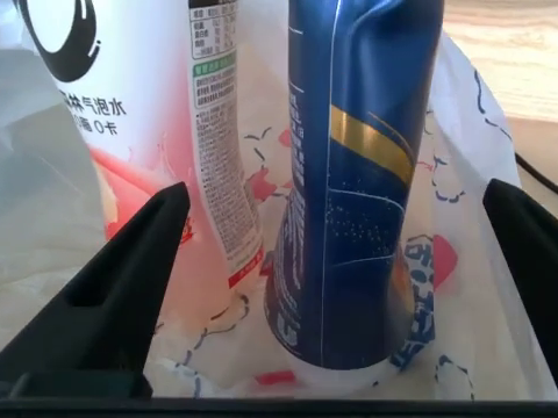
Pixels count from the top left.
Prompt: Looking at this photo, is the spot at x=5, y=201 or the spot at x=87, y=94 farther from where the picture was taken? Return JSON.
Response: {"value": "spot at x=5, y=201"}

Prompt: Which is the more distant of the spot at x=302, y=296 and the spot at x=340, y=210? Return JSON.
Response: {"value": "spot at x=302, y=296"}

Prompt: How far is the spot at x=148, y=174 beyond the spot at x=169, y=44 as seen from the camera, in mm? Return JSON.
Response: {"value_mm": 24}

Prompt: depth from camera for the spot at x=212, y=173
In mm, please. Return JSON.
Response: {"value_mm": 134}

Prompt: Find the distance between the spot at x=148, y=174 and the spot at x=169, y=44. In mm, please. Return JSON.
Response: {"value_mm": 43}

